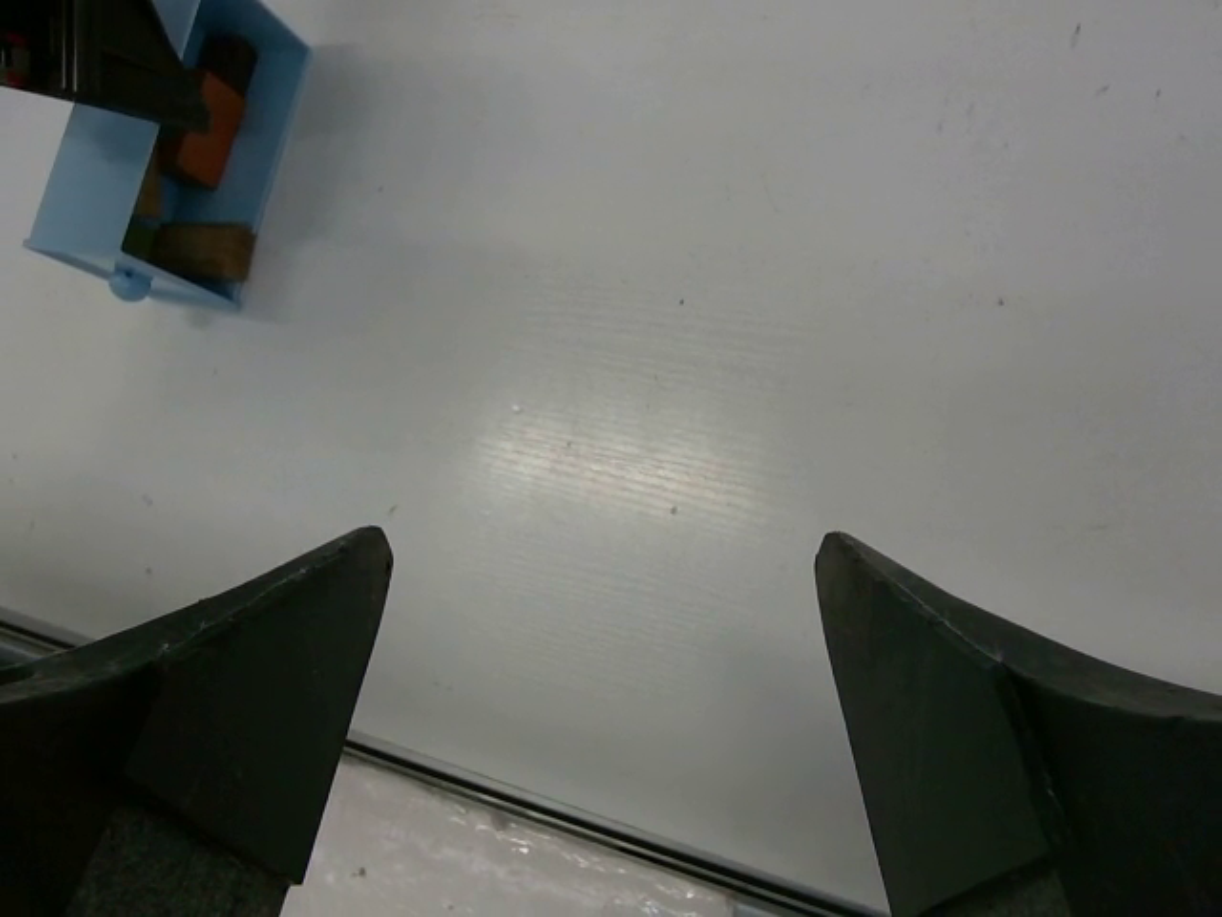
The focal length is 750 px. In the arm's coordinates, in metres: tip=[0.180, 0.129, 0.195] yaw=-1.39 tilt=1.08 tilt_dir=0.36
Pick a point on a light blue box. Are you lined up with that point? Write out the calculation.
Light blue box: pixel (277, 115)
Going straight down, the gripper lands at: (754, 569)
Error right in the picture ~ -0.269 m
Error up in the picture ~ 0.265 m
Picture right, in the arm's axes = (cos(yaw), sin(yaw)) = (cos(-1.39), sin(-1.39)) = (0.180, -0.984)
Picture up, in the arm's axes = (-sin(yaw), cos(yaw)) = (0.984, 0.180)
Move = error right * picture right + error up * picture up = -0.269 * (0.180, -0.984) + 0.265 * (0.984, 0.180) = (0.212, 0.312) m
Target = tip + move = (0.180, 0.129) + (0.212, 0.312) = (0.392, 0.441) m
Length of the move = sqrt(0.212**2 + 0.312**2) = 0.377 m
Lined up (within 0.02 m)? 0.377 >= 0.02, so no
